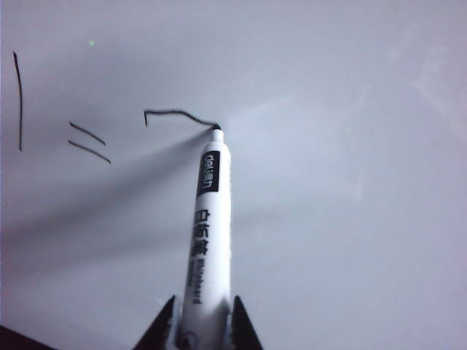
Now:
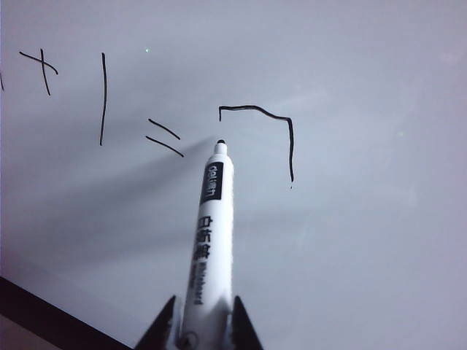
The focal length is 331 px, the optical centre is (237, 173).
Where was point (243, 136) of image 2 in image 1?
[171, 142]
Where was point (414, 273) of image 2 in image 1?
[342, 272]
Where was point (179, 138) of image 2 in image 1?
[105, 144]
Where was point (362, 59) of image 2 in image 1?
[280, 66]
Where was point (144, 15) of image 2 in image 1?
[56, 14]
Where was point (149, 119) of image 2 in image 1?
[70, 123]
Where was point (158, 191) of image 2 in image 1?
[87, 199]
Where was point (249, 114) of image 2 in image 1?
[175, 119]
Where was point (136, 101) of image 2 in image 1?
[55, 105]
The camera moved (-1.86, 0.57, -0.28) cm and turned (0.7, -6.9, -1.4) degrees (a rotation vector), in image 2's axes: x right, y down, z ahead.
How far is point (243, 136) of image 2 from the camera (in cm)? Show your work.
Same point in image 1: (171, 142)
Lens distortion: small
With the camera's turn undone = (171, 142) rotated by (-0.7, 6.9, 1.4) degrees = (212, 145)
Disparity in x = 212 − 243 = -31 px
Pixels from centre = 212 − 237 = -25 px
Depth = (focal length × move right − pixels from centre × move ahead) ÷ disparity = (331 × (-1.86) − (-25) × (-0.28)) ÷ (-31) = (-615.66 − 7) ÷ (-31) = -622.66 ÷ (-31) = 20.1 cm
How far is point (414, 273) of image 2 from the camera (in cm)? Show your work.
Same point in image 1: (342, 272)
Lens distortion: small
With the camera's turn undone = (342, 272) rotated by (-0.7, 6.9, 1.4) degrees = (386, 284)
Disparity in x = 386 − 414 = -28 px
Pixels from centre = 386 − 237 = 149 px
Depth = (focal length × move right − pixels from centre × move ahead) ÷ disparity = (331 × (-1.86) − 149 × (-0.28)) ÷ (-28) = (-615.66 − (-41.72)) ÷ (-28) = -573.94 ÷ (-28) = 20.5 cm
